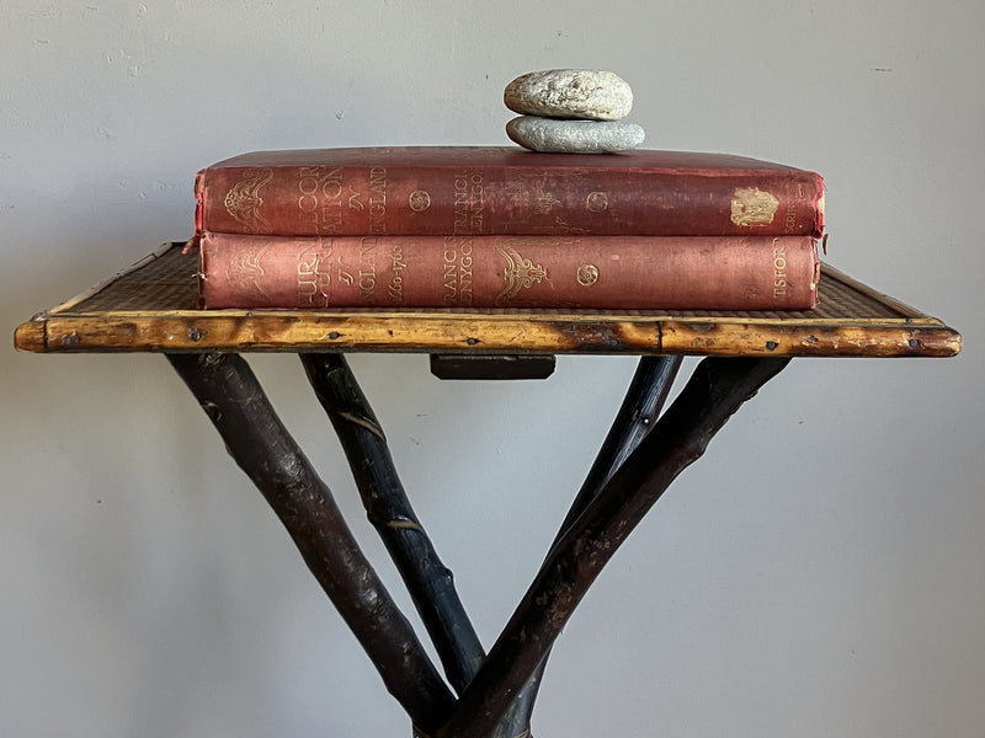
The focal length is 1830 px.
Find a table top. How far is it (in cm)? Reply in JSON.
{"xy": [473, 332], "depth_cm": 98.1}
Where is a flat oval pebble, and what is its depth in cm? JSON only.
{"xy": [574, 135], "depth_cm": 112.4}
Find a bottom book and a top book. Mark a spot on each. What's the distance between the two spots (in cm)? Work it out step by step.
Bottom book: at (506, 272), depth ≈ 101.1 cm
Top book: at (505, 191), depth ≈ 101.1 cm
Gap across the image ≈ 4.5 cm
Depth gap = 101.1 - 101.1 = 0.0 cm
Distance = sqrt(gap across the image^2 + depth gap^2) = sqrt(4.5^2 + 0.0^2) = 4.5 cm
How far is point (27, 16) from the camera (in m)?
1.414
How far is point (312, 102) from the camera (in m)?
1.441
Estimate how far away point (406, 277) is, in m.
1.009
